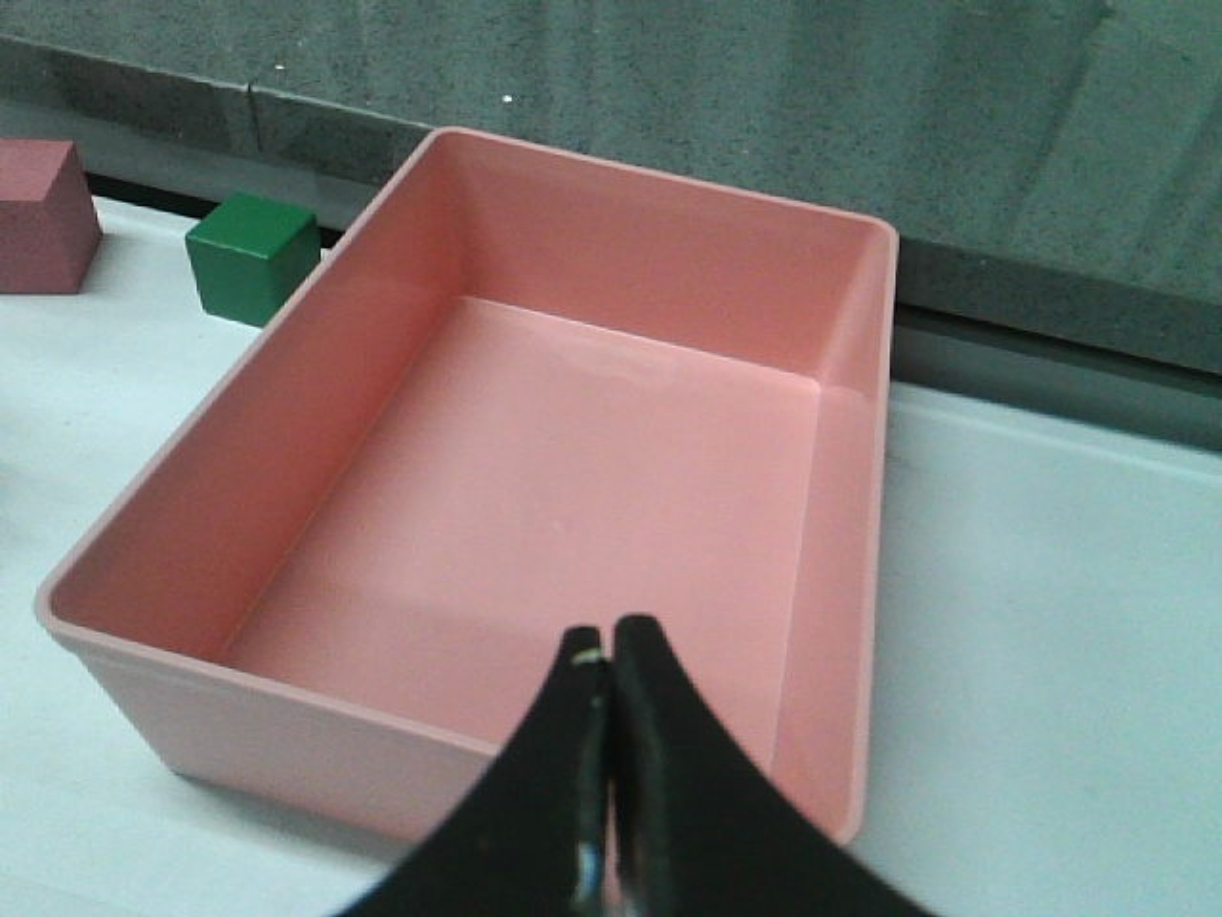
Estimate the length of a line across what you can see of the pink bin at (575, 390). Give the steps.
Physical size ≈ 25.0 cm
Edges: (148, 466), (876, 511)
Size in pixels = √((876 − 148)² + (511 − 466)²) = 729 px
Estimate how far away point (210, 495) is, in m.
0.344
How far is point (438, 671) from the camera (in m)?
0.377
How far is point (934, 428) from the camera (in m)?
0.520
